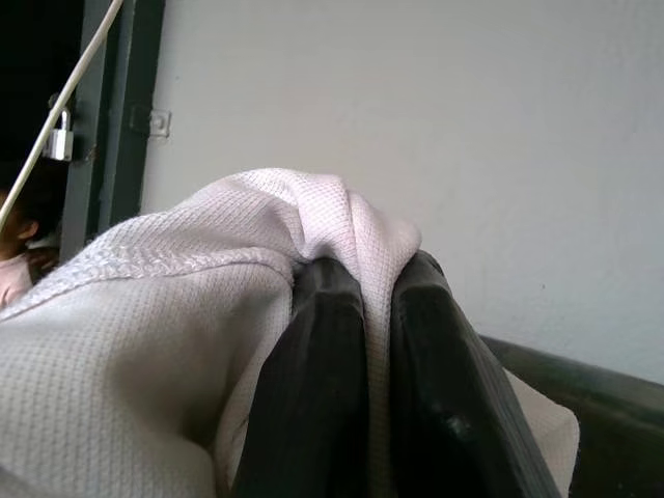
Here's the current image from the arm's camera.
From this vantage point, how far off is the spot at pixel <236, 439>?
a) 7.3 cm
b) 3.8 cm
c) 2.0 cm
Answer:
a
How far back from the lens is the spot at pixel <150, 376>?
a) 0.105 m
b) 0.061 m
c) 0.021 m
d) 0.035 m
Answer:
b
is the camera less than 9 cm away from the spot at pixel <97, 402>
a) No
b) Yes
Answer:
b
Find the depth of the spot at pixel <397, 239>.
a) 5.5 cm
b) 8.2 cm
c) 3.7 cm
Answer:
b
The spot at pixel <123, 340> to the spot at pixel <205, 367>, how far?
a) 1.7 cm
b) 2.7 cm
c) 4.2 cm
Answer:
a
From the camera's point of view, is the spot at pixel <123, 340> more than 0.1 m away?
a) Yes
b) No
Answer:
b
